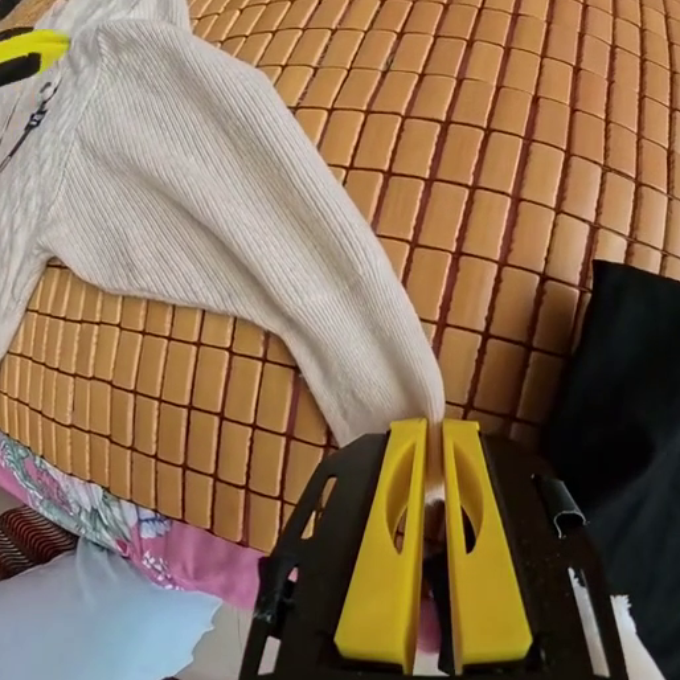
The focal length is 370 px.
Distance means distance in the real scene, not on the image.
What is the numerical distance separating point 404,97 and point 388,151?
4.0cm

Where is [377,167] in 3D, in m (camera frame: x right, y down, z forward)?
(0.016, -0.093, 0.192)

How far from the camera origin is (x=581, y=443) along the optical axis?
11.9 cm

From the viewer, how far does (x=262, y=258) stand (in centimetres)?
17.9

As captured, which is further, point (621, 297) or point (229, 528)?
point (229, 528)

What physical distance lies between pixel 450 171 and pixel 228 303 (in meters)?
0.134

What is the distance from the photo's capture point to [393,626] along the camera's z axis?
0.051 m

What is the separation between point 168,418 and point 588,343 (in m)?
0.230

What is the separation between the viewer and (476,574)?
0.057 meters

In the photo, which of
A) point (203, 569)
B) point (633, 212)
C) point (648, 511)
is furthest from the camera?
point (203, 569)

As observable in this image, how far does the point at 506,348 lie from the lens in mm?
167

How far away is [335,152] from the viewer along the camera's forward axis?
0.200m

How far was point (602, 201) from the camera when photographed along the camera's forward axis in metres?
0.161

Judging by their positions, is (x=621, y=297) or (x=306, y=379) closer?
(x=621, y=297)

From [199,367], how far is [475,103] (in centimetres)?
21.4

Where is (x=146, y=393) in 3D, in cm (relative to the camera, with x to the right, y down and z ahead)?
(-12.5, 2.8, 22.4)

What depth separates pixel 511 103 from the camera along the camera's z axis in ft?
0.584

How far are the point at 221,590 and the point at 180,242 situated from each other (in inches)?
8.65

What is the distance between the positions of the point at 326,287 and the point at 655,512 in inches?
6.98

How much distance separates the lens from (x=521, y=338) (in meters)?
0.165

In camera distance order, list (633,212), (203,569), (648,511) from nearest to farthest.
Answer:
1. (648,511)
2. (633,212)
3. (203,569)

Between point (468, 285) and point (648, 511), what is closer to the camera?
point (648, 511)

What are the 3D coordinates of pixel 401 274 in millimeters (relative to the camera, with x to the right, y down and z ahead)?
(29, -33, 184)
